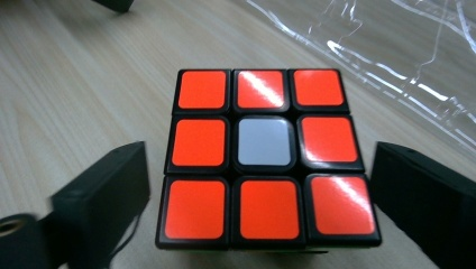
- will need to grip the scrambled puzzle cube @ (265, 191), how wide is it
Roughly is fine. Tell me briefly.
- Close to 5 centimeters.
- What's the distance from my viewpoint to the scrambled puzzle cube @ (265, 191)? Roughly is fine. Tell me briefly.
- The scrambled puzzle cube @ (265, 191) sits about 6 centimeters away.
